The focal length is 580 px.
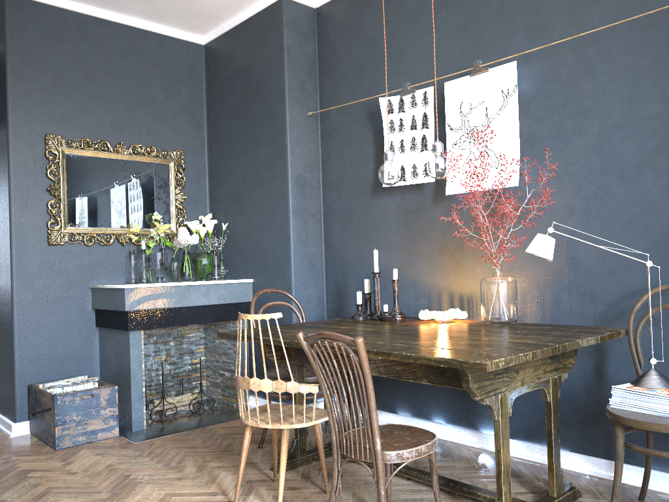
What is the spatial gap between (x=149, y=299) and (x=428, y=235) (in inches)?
73.8

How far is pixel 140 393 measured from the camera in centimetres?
384

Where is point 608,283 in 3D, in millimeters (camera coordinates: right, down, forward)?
(1295, 109, 2736)

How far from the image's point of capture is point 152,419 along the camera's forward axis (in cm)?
404

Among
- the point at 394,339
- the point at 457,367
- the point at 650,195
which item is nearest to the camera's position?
the point at 457,367

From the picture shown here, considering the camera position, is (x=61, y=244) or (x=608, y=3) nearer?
(x=608, y=3)

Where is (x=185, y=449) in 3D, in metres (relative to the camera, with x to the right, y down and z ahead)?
(-0.87, 1.11, 3.40)

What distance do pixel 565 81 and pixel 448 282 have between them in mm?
1247

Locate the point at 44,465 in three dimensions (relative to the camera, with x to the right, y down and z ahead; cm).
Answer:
(-160, 113, 320)

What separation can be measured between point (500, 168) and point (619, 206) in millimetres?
613

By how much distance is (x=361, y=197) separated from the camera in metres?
3.95

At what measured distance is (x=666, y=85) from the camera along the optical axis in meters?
2.54

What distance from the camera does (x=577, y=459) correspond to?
112 inches

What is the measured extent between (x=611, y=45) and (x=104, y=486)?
127 inches

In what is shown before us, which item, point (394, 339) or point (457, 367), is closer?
point (457, 367)

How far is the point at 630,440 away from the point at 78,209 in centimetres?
371

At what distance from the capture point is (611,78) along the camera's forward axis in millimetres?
2712

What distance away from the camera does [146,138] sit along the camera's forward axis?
14.8ft

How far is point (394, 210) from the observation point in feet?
12.2

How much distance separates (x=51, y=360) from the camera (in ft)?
13.1

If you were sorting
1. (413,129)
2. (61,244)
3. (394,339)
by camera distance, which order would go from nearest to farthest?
(394,339) < (413,129) < (61,244)

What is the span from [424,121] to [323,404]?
82.4 inches

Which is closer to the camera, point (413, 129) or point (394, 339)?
point (394, 339)
